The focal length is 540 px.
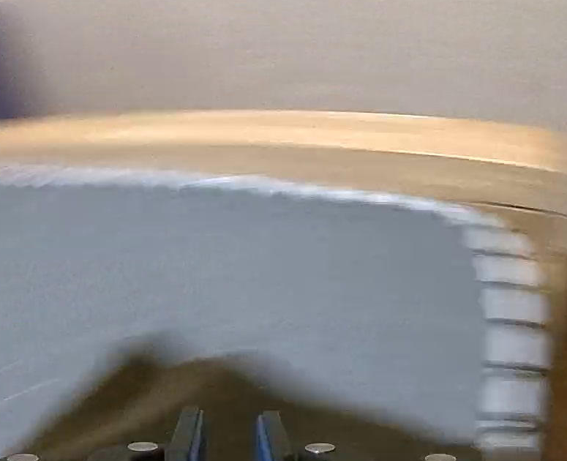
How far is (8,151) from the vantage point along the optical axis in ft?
2.146

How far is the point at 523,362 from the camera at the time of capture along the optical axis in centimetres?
27.4

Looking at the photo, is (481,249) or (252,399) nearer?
(252,399)

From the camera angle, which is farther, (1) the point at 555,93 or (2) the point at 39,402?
(1) the point at 555,93

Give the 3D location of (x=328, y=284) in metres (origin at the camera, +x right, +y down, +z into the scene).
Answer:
(0.029, 0.035, 0.357)

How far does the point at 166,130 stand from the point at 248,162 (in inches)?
4.39

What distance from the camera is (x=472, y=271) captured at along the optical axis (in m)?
0.348

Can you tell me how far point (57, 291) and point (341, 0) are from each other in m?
0.590

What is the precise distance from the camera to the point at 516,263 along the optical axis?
13.67 inches

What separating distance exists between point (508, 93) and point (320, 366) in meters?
0.596

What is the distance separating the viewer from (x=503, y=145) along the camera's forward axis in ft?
1.338

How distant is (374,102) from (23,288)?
59.9 cm

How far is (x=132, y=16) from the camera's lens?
3.008 ft

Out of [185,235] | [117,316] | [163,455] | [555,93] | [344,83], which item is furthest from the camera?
[344,83]

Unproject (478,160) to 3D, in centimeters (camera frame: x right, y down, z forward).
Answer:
(14.6, -5.5, 39.4)

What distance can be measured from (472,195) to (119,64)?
79.6 centimetres

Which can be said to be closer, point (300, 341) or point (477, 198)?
point (300, 341)

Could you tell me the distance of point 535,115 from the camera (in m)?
0.727

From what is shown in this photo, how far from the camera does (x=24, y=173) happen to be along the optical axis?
64.5cm

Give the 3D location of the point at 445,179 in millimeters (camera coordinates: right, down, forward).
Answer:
(125, -41, 411)

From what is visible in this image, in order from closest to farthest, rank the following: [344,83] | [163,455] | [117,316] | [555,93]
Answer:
[163,455] < [117,316] < [555,93] < [344,83]

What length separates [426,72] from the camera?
76.9cm

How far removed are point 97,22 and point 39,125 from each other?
378 mm
